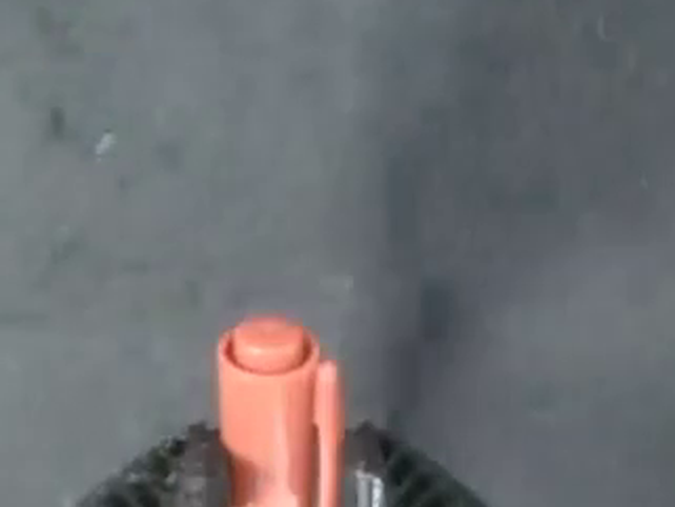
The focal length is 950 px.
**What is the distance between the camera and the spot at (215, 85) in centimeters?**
12.8

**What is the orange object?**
It looks like a marker pen with a clipped cap.

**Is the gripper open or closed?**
The gripper is closed around an object.

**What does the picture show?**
A dark robot gripper holds an orange capped marker above a plain, blurry grey surface.

